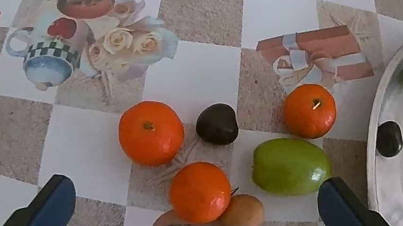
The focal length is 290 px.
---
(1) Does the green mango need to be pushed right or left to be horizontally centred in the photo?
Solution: left
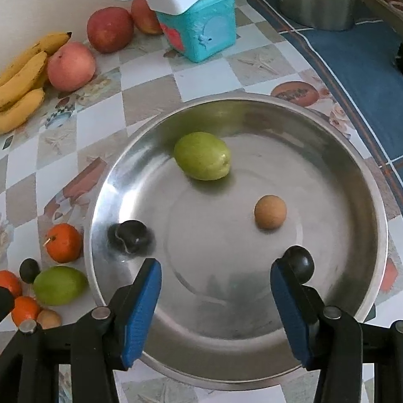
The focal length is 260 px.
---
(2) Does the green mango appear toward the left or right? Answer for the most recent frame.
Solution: left
